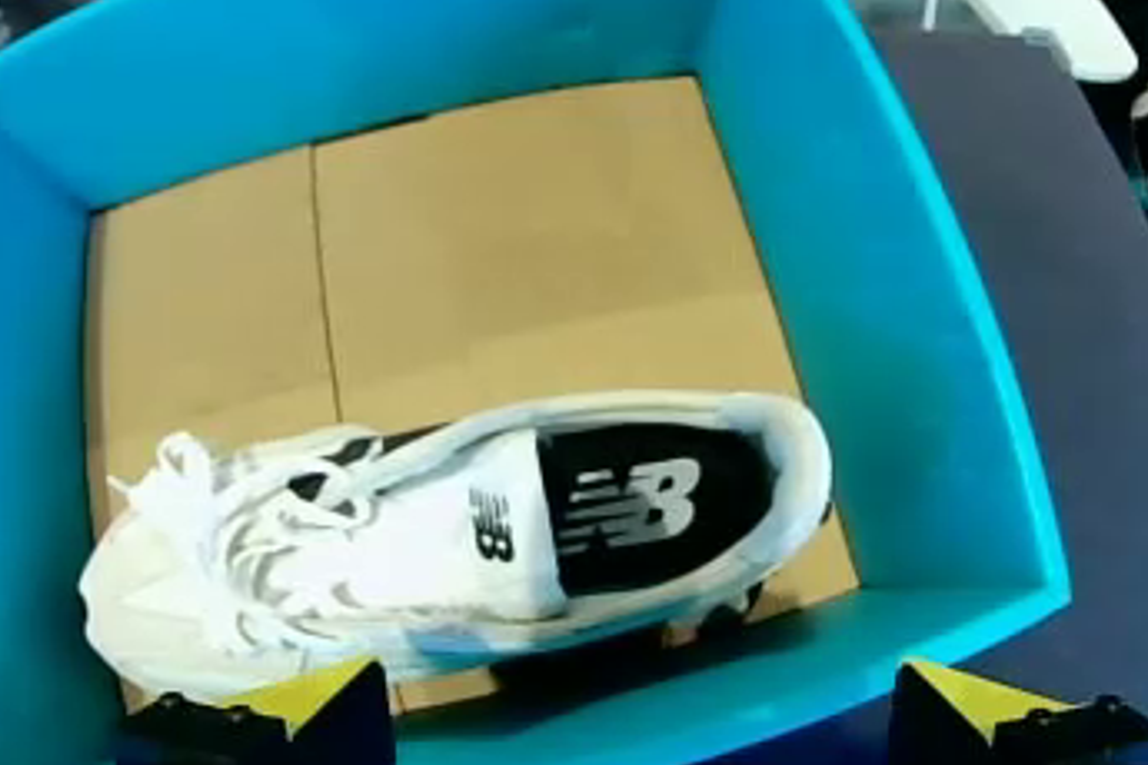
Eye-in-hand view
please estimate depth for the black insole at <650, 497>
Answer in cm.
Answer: The black insole at <650, 497> sits about 25.8 cm away.
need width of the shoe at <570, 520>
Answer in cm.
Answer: Probably around 7.0 cm.
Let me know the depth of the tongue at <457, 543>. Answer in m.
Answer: Somewhere near 0.190 m.
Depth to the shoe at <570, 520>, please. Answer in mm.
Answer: I'd say 255 mm.
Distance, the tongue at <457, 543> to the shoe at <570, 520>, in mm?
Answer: Roughly 70 mm in a straight line.
